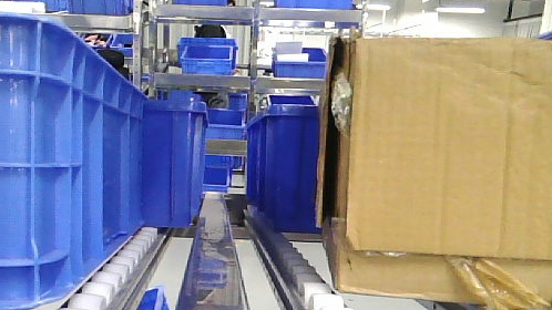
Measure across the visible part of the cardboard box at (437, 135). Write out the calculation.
Real span ~ 19.3 cm
Endpoints: (436, 300), (438, 38)
Span in pixels = sqrt((438 - 436)**2 + (300 - 38)**2) = 262 px
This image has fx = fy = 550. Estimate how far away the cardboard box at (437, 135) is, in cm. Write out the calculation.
Distance from the camera = focal length * real span / span in pixels = 550 * 19.3 / 262 = 40.5 cm
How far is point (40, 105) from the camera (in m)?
0.31
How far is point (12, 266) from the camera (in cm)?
30.6
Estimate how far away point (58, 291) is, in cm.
33.5
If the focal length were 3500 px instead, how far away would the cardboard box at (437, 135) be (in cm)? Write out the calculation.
Distance from the camera = focal length * real span / span in pixels = 3500 * 19.3 / 262 = 257.8 cm
